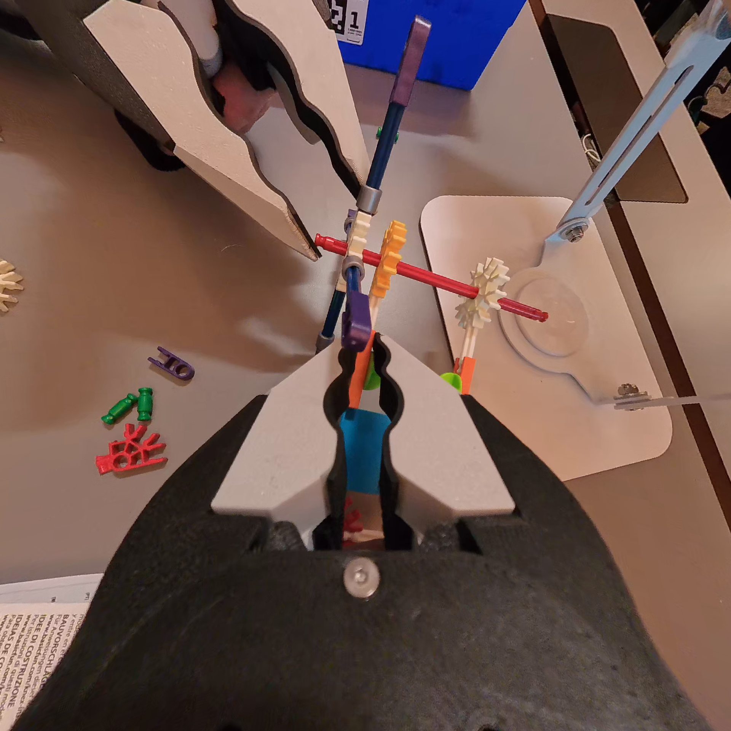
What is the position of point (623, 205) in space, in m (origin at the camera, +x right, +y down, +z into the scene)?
(0.248, -0.154, 0.295)

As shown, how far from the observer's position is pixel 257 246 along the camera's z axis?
8.15 inches

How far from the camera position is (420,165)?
0.255 meters

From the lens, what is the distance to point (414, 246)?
23.4 cm

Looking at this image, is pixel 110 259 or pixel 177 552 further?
pixel 110 259

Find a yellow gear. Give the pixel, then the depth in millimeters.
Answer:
(389, 261), 135 millimeters

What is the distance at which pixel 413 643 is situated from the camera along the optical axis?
43 millimetres

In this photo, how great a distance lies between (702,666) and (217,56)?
43.4 cm

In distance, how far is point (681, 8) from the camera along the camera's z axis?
4.783ft

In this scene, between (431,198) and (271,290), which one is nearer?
(271,290)

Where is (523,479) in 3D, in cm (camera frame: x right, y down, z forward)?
(3.6, 2.6, 6.9)

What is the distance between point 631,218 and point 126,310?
42.3 centimetres

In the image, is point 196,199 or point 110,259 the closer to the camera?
point 110,259

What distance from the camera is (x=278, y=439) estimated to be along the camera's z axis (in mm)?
79

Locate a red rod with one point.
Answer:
(431, 276)

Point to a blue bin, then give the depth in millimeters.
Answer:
[455,39], 249 millimeters

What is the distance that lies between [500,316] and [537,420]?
0.078 metres

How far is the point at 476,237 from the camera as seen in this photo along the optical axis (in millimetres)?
244

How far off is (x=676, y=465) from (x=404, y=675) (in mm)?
300

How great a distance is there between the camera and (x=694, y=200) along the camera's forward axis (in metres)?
0.319
